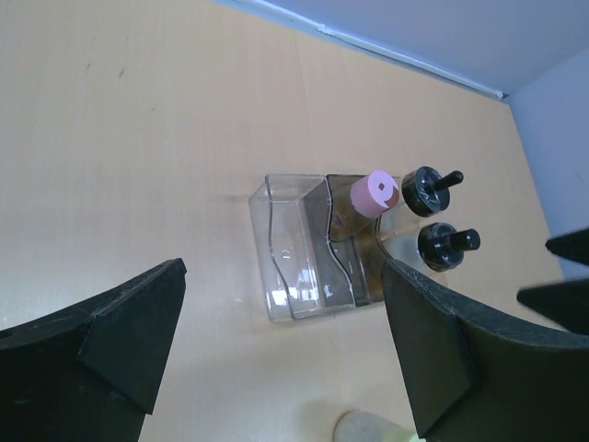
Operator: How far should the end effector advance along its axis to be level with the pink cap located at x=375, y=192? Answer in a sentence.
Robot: To be level with the pink cap located at x=375, y=192, the gripper must still advance 20.0 cm.
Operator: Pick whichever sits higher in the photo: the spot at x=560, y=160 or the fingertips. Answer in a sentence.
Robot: The spot at x=560, y=160 is higher in the photo.
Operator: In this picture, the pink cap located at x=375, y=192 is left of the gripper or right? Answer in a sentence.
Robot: Compared with the jaws, the pink cap located at x=375, y=192 is off to the right.
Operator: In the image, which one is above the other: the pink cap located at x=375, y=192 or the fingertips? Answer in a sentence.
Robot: The pink cap located at x=375, y=192 appears above the fingertips in the image.
